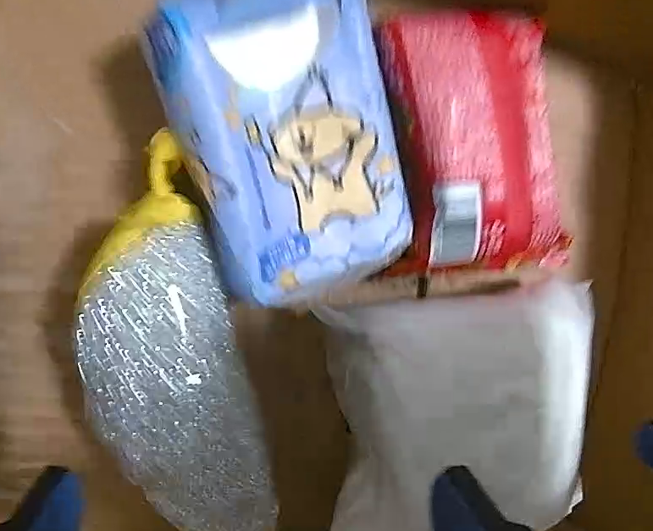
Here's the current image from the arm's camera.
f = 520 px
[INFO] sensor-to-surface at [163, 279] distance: 0.138 meters.
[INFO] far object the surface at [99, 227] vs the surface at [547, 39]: The surface at [547, 39].
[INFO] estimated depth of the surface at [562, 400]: 0.160 meters.
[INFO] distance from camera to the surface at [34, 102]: 0.147 meters.
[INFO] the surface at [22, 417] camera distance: 0.155 meters.
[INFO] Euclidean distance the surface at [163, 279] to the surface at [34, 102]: 0.079 meters.
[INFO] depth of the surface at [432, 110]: 0.159 meters.
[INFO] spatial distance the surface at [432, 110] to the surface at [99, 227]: 0.114 meters.
